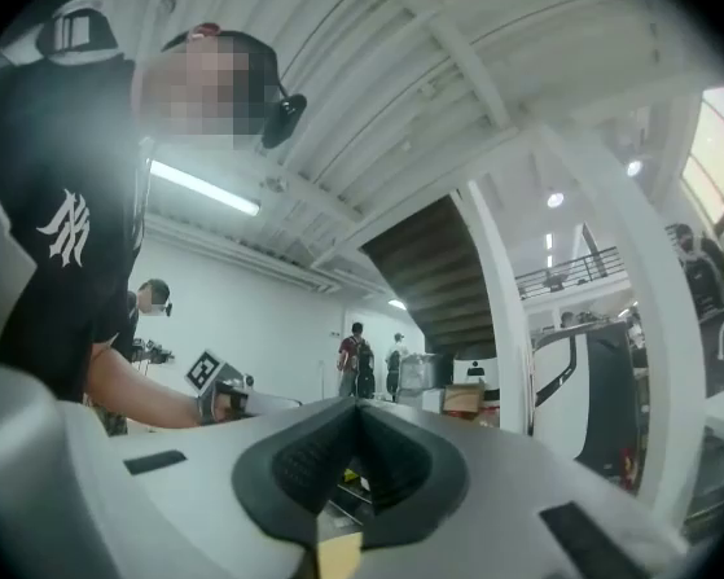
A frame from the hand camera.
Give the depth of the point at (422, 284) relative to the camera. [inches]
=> 99.7 in
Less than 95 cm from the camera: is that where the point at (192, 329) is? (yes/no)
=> no
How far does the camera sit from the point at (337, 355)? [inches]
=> 130.2 in
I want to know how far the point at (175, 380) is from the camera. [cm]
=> 162.6 cm
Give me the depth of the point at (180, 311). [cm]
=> 191.6 cm
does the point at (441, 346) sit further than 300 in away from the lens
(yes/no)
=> no
